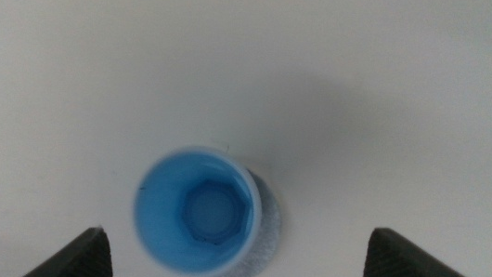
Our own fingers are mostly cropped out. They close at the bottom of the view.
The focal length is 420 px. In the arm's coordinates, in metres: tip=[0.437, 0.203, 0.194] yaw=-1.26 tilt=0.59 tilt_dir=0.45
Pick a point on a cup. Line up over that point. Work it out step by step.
Cup: pixel (199, 210)
Spot straight below the gripper: (248, 256)
Error right in the picture ≈ -0.034 m
Error up in the picture ≈ 0.031 m
Picture right, in the arm's axes = (cos(yaw), sin(yaw)) = (cos(-1.26), sin(-1.26)) = (0.306, -0.952)
Picture up, in the arm's axes = (-sin(yaw), cos(yaw)) = (0.952, 0.306)
Move = error right × picture right + error up × picture up = -0.034 × (0.306, -0.952) + 0.031 × (0.952, 0.306) = (0.019, 0.042) m
New position = tip + move = (0.437, 0.203) + (0.019, 0.042) = (0.456, 0.245) m
Length of the move = √(0.019² + 0.042²) = 0.046 m
Lined up already (within 0.02 m)? 0.046 ≥ 0.02, so no
